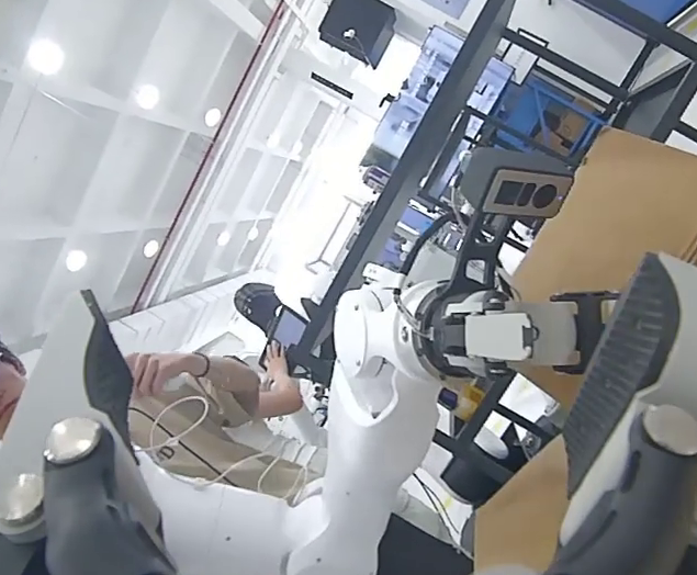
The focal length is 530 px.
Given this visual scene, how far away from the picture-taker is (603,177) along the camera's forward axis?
0.426 meters

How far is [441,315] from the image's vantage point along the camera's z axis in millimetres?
356

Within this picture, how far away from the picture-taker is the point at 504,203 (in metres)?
0.337

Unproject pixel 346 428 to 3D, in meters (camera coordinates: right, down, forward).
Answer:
(-0.004, 0.129, 0.493)

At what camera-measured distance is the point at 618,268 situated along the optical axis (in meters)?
0.413

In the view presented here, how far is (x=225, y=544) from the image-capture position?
0.572 m

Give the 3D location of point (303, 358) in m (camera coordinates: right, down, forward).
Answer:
(-0.083, 0.130, 0.952)

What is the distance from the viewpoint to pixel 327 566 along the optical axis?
22.73 inches

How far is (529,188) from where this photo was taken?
1.092ft

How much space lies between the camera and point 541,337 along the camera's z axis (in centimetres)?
30.9

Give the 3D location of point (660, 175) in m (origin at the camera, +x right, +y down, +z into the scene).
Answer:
(0.249, -0.086, 0.402)

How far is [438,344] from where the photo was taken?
14.50 inches
